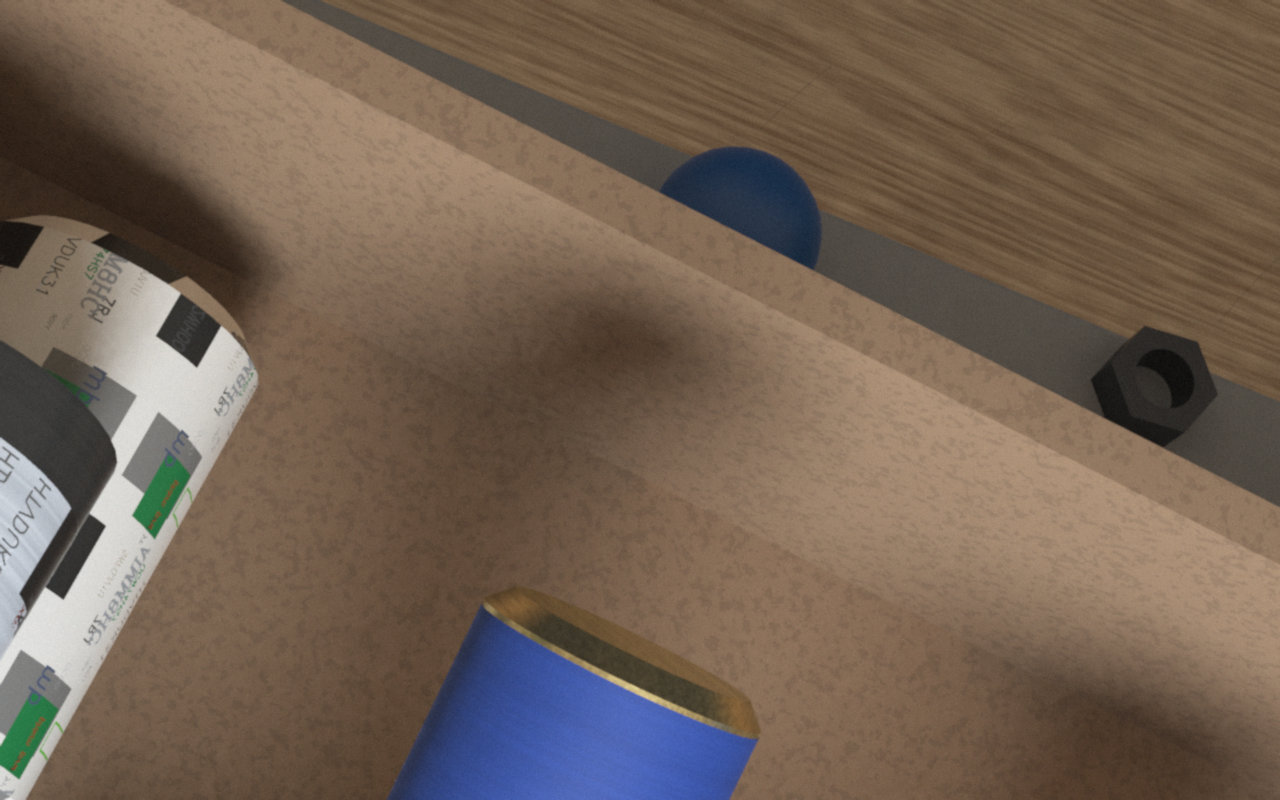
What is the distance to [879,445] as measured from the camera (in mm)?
459

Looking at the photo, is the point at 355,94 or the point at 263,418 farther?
the point at 263,418

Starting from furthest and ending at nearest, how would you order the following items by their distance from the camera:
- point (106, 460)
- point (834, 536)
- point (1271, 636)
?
point (834, 536) > point (1271, 636) > point (106, 460)

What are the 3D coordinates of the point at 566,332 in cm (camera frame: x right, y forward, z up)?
(-1.6, 47.5, 1.5)

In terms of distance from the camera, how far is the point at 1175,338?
0.564m

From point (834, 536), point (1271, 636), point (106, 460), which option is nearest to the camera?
point (106, 460)

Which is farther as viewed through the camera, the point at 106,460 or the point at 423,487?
the point at 423,487

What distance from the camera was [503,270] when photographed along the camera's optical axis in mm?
461

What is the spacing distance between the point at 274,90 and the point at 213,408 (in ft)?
0.240

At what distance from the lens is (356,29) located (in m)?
0.559

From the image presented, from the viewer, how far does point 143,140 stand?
48.1 centimetres

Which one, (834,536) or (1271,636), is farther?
(834,536)

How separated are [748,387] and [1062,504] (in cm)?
6.9

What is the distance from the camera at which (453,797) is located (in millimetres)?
356

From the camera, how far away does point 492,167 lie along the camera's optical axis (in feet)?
1.384

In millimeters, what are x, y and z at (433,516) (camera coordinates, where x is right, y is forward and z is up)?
(-49, 518, -28)

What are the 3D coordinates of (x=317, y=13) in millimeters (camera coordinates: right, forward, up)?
(-82, 558, 99)

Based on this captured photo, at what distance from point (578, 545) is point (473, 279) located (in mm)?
83

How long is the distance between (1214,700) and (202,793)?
0.231m

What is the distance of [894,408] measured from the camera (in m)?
0.440

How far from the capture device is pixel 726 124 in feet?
4.769

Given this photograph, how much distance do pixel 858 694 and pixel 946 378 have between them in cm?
12.4

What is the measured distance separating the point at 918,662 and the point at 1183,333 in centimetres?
99.5
